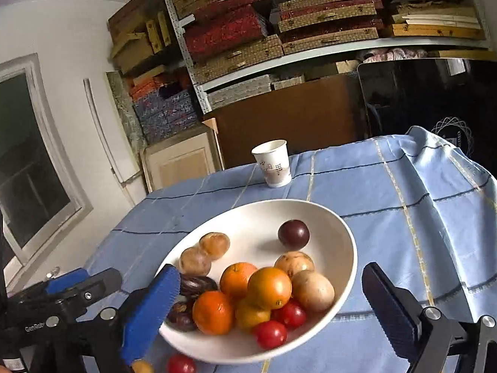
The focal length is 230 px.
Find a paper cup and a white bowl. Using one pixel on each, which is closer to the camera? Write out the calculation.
Paper cup: at (272, 163), depth ~ 45.3 cm
White bowl: at (330, 238), depth ~ 27.6 cm
Depths: 27.6 < 45.3
Closer: white bowl
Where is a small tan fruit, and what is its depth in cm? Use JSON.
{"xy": [143, 371], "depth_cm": 16.5}
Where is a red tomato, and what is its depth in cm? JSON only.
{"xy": [182, 367], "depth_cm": 16.4}
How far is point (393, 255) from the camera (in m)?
0.240
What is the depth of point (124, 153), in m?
1.389
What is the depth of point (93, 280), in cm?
12.3
